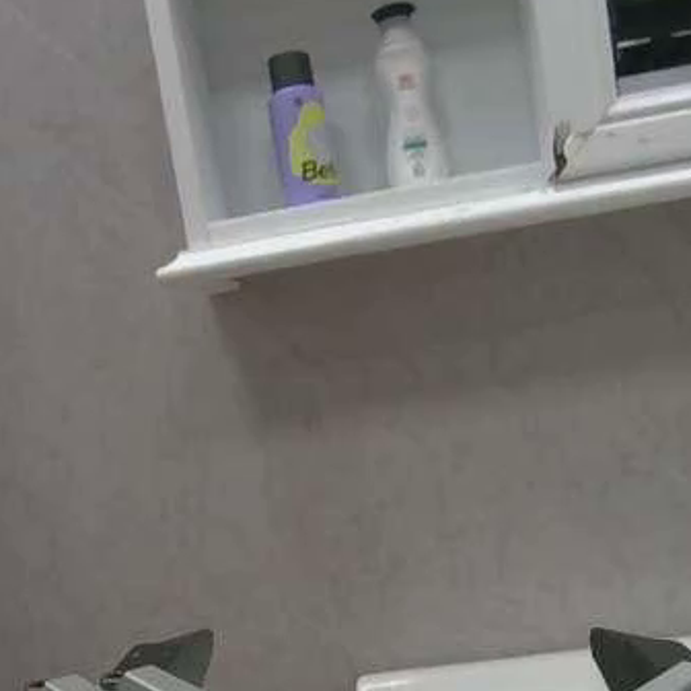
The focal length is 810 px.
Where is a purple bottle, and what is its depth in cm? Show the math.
Position in the image: (305, 159)
Edges: (283, 54), (314, 199)
Apparent size = sqrt((314 - 283)^2 + (199 - 54)^2) = 148 px
Real size ≈ 11.3 cm
Depth = focal length * real size / apparent size = 810 * 11.3 / 148 = 61.8 cm
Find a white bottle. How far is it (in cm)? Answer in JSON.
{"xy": [414, 155], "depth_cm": 62.5}
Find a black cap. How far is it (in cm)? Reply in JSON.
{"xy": [291, 68], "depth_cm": 61.5}
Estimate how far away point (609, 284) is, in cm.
67.8
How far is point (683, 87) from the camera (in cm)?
55.5
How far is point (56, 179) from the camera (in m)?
0.718
